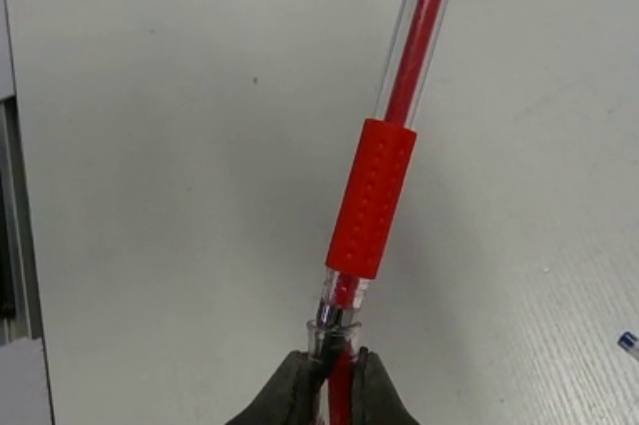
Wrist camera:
The camera depth at the red grip is 0.118 m.
The real-world length of the red grip comes to approximately 0.028 m.
